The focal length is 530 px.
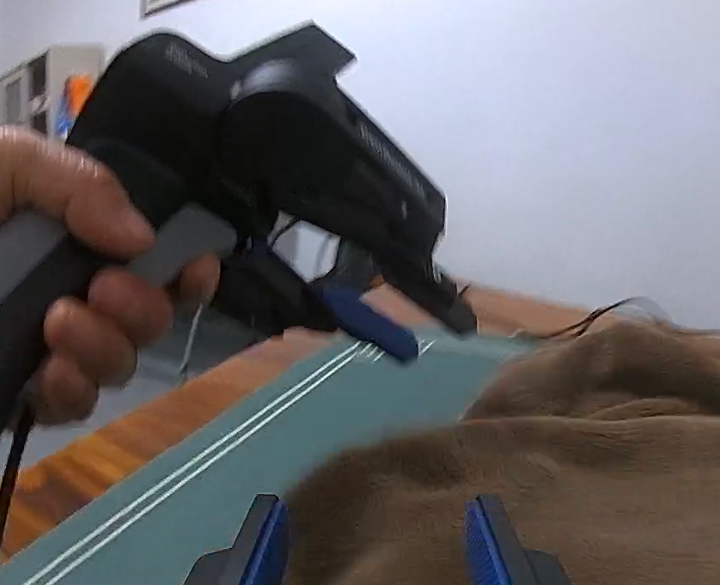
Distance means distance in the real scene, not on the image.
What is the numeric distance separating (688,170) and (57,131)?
3103mm

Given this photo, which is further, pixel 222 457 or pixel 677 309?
pixel 677 309

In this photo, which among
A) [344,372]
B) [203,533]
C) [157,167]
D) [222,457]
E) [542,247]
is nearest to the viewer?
[157,167]

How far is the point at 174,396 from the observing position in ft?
1.492

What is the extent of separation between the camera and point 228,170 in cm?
15.9

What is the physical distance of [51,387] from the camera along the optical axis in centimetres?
11.0

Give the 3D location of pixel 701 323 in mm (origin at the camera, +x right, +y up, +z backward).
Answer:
(1297, -75, -1713)

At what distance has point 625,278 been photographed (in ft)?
6.024

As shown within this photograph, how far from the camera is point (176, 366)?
90.45 inches

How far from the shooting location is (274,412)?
1.376 feet

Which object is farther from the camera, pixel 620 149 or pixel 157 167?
pixel 620 149

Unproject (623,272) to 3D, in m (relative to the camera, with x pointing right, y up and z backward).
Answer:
(0.996, 0.101, -1.839)

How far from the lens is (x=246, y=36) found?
2.389m

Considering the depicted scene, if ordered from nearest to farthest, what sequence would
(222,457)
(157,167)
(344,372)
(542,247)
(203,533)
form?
(157,167) → (203,533) → (222,457) → (344,372) → (542,247)

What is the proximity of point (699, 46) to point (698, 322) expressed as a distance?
3.455 ft

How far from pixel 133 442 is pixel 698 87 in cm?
201.6

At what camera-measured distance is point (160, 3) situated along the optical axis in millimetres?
2612

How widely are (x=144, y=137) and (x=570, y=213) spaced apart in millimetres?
1964

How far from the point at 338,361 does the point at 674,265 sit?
5.609 ft

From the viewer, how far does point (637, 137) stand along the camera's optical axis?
1.699m

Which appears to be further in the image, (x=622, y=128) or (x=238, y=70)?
(x=622, y=128)

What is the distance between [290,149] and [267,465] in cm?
25.4

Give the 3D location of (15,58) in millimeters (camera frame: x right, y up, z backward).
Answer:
(-2698, 1963, -3242)
